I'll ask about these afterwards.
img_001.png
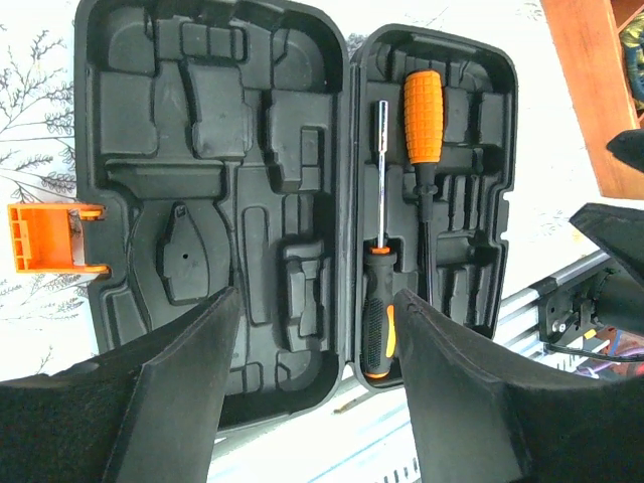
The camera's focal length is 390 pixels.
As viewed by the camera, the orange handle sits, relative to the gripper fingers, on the right.
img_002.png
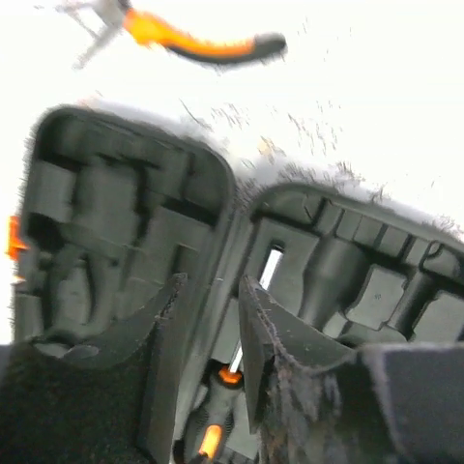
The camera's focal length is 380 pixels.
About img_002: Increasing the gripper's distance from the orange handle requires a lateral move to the right.
